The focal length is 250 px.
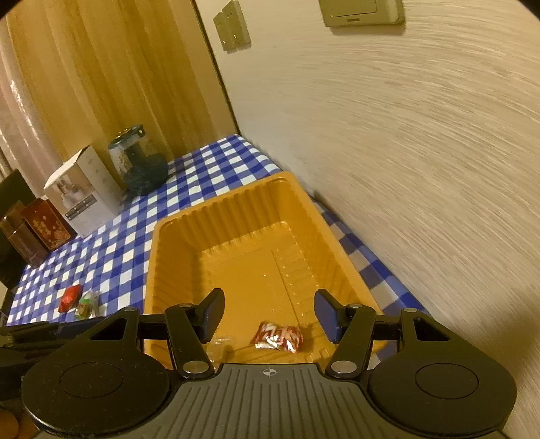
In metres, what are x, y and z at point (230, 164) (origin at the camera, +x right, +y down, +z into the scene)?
(-0.088, -0.157, 0.560)

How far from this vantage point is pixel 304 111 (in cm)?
29.0

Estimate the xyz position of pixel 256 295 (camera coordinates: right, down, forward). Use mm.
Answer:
(-14, 74, 297)

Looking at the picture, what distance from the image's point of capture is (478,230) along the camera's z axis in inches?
5.02

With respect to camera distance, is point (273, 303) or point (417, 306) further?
point (273, 303)

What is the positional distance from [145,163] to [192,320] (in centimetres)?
56.6

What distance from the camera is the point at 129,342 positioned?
0.204 ft

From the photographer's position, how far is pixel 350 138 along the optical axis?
23.4 centimetres

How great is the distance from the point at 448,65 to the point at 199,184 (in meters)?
0.51

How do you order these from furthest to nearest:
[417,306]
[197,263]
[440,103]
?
[197,263], [417,306], [440,103]

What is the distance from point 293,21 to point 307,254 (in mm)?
271

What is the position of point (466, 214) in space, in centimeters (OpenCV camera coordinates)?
(13.6, -1.3, 13.3)

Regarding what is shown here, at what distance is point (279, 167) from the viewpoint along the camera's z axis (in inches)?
20.06

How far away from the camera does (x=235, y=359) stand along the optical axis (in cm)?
24.3

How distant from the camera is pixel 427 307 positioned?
0.22m

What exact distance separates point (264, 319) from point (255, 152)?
409 millimetres

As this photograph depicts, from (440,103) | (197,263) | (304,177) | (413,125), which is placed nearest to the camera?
(440,103)

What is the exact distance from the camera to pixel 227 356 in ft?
0.81

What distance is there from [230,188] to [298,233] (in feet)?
0.71

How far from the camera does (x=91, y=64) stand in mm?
416

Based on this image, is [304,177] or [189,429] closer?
[189,429]

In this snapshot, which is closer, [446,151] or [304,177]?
[446,151]

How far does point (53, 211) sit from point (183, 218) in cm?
48.6
